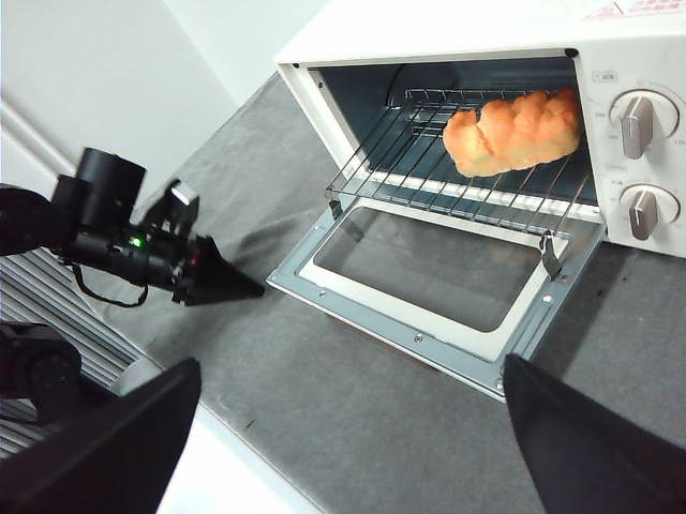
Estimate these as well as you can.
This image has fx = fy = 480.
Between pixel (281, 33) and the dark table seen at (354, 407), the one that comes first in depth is the dark table seen at (354, 407).
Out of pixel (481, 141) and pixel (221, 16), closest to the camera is pixel (481, 141).
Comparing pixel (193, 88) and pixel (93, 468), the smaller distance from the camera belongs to pixel (93, 468).
